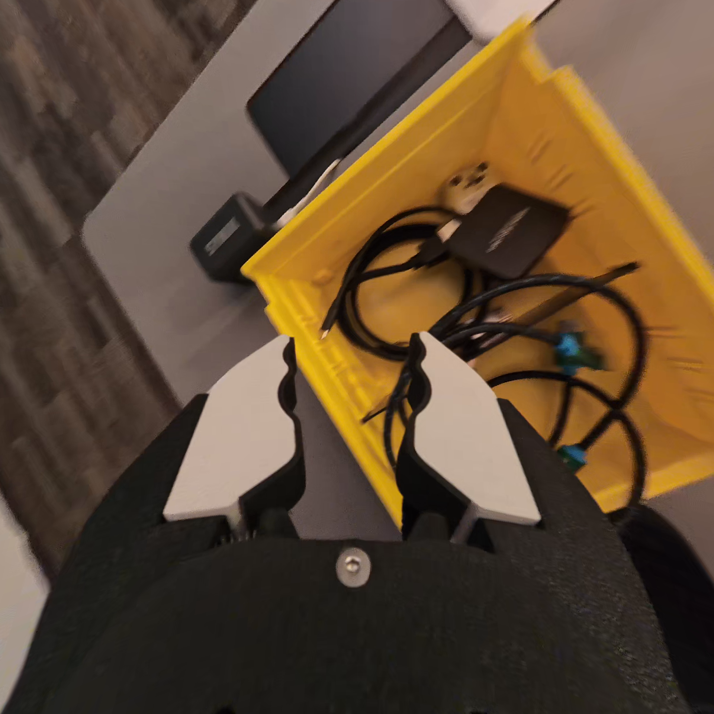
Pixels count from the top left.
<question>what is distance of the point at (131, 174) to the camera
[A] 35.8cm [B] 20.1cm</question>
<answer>A</answer>
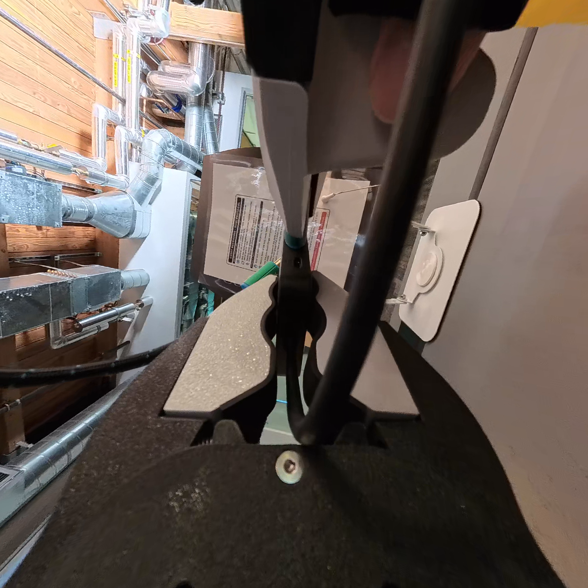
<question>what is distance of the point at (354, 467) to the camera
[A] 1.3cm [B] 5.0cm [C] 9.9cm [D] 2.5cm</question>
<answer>B</answer>
